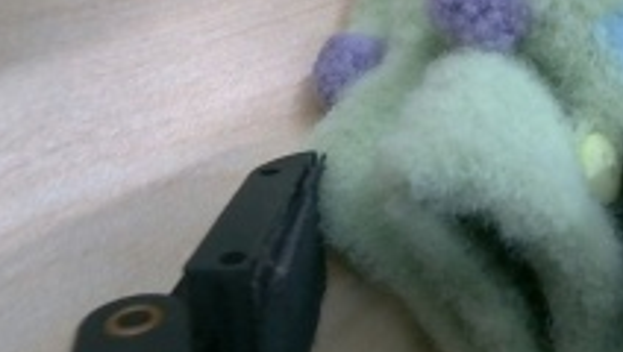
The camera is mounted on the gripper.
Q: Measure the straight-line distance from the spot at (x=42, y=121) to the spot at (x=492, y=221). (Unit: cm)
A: Close to 6.9 cm.
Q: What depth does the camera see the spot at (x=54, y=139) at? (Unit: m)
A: The camera is 0.104 m from the spot at (x=54, y=139).
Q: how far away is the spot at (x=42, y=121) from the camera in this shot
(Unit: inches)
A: It's 4.1 in away.
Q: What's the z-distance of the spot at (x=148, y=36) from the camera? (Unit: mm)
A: 115 mm, roughly.
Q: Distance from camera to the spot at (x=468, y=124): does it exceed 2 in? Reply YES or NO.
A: YES
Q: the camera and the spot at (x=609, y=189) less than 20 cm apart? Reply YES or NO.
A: YES
